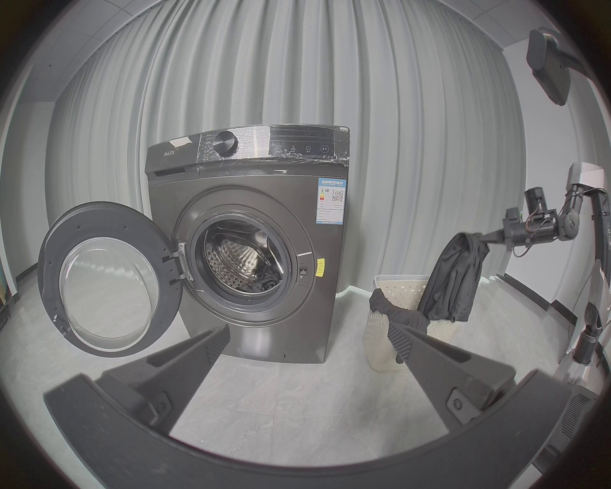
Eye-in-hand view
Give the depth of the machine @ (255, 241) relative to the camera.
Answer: 19.7 inches.
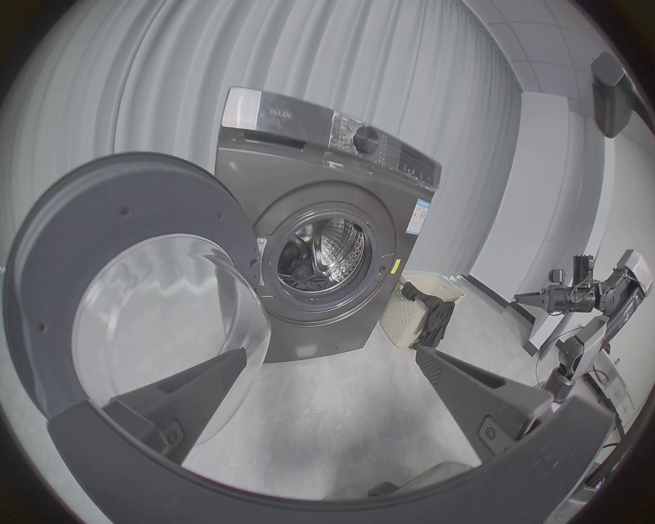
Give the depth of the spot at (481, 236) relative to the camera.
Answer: 70.0 inches.
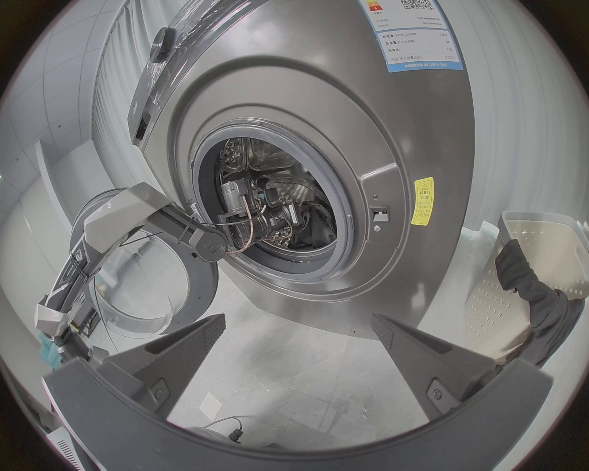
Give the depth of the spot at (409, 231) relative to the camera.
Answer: 6.4 inches.
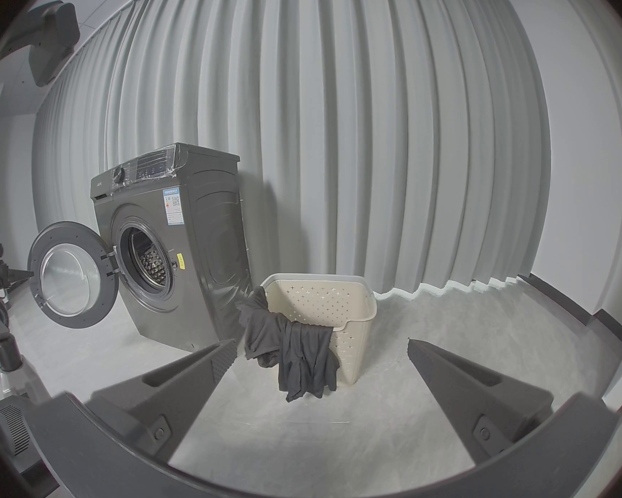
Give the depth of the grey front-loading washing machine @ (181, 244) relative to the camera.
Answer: 20.6 inches.
